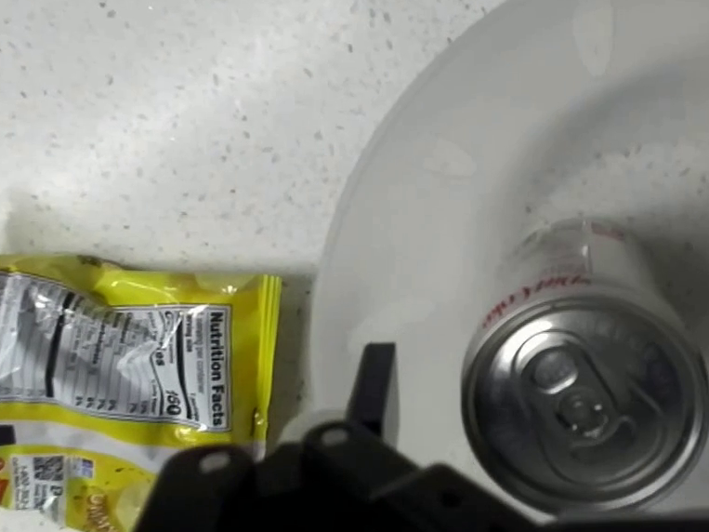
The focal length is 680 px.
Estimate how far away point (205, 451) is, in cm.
10.9
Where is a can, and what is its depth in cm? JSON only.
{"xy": [584, 372], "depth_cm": 15.5}
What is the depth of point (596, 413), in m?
0.157
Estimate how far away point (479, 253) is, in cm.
25.0
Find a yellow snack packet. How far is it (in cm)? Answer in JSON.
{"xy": [57, 367], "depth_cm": 23.0}
